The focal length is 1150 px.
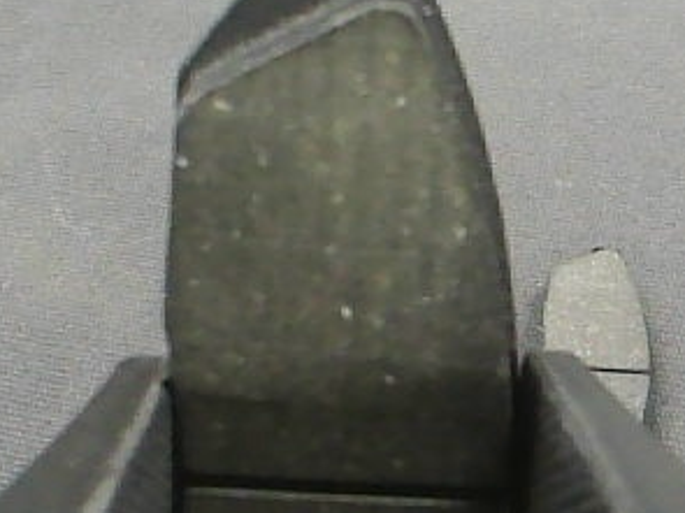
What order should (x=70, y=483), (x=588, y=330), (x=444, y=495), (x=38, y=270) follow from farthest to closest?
(x=38, y=270) > (x=588, y=330) > (x=444, y=495) > (x=70, y=483)

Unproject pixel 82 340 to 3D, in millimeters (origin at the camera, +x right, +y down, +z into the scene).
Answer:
(-94, 30, 421)

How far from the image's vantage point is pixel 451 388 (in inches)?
4.35

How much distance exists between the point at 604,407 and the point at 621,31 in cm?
40.8

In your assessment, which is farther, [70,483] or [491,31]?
[491,31]

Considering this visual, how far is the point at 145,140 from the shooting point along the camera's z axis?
48.4 cm

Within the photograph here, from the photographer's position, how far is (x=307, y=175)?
0.355ft

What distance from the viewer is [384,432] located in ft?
0.366

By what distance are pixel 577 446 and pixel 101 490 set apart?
39mm

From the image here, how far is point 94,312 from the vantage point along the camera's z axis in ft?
1.407

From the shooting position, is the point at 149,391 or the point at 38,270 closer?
the point at 149,391

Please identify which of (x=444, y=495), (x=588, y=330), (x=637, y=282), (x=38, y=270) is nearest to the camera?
(x=444, y=495)

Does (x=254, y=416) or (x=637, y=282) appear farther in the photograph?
(x=637, y=282)

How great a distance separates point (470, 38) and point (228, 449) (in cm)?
40.6

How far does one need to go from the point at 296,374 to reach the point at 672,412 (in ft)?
0.917

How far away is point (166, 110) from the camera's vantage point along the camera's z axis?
1.622 ft

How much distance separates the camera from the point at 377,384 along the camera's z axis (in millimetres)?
110

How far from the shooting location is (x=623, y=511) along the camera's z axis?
8.7 cm

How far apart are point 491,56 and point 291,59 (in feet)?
1.278

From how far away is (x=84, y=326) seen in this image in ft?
1.396

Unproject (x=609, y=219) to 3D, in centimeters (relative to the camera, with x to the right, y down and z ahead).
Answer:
(9.7, -1.4, 41.9)

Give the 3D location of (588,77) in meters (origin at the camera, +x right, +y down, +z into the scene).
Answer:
(0.101, -0.074, 0.469)
